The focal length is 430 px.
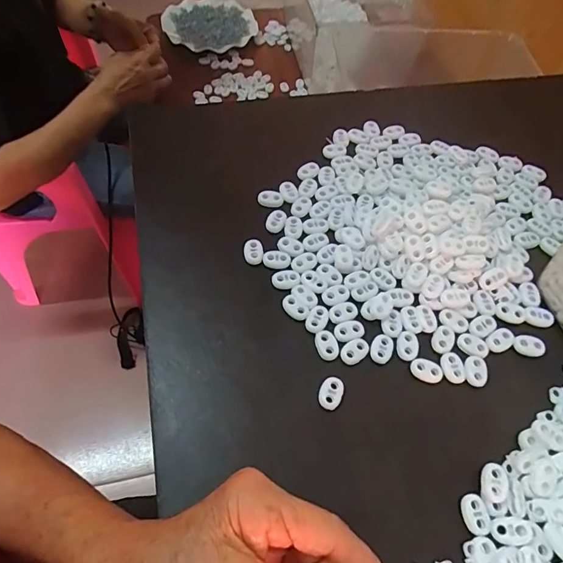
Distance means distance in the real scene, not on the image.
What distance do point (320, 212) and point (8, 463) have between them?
0.29 m

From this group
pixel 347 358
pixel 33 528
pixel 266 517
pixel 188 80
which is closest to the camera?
pixel 266 517

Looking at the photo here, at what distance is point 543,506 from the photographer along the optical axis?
0.884ft

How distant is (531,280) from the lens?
0.36 metres

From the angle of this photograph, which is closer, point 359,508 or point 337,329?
point 359,508

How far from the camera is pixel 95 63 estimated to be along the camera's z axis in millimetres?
996

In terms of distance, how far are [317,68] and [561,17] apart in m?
0.37

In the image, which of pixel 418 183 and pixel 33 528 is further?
pixel 418 183

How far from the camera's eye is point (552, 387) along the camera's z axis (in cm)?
31.9

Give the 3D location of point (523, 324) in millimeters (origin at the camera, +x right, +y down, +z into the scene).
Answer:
(187, 33, 341)

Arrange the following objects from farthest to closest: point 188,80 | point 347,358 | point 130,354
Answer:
1. point 130,354
2. point 188,80
3. point 347,358

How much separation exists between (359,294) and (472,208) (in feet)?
0.44

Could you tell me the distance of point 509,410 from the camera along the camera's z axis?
303 millimetres

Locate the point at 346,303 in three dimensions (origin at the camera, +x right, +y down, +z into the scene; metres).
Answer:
(0.050, 0.017, 0.336)

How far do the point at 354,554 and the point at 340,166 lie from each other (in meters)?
0.32

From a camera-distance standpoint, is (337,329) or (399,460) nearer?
(399,460)

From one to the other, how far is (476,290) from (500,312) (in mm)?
24

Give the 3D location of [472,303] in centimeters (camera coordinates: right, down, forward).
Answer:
(14.9, 1.8, 34.2)

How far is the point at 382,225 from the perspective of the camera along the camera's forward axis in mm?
352

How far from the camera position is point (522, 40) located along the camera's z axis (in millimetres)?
706

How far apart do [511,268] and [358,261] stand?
12.3 centimetres

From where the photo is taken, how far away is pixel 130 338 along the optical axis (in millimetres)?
1080

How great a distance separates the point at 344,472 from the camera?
277mm
